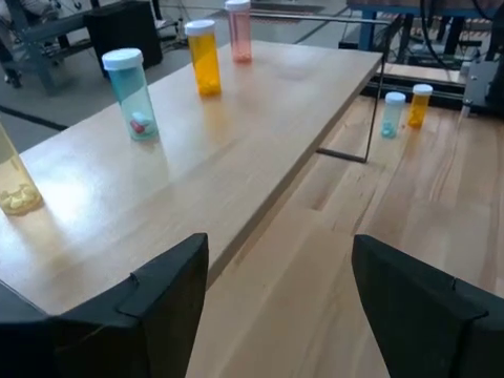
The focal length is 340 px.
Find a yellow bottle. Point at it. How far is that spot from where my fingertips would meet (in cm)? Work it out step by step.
Where the fingertips would meet: at (287, 251), depth ≈ 11.0 cm
Yellow bottle: at (198, 29), depth ≈ 28.3 cm
Forward = object depth − fingertip depth = 28.3 − 11.0 = 17.3 cm
Right of the fingertips ≈ -5.8 cm
Down from the fingertips ≈ -15.4 cm
Distance = √(forward² + right² + down²) = √(17.3² + (-5.8)² + (-15.4)²) = 23.9 cm
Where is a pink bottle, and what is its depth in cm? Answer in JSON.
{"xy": [238, 32], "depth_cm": 37.2}
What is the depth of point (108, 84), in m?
3.158
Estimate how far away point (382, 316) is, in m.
0.087
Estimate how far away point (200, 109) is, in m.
0.296
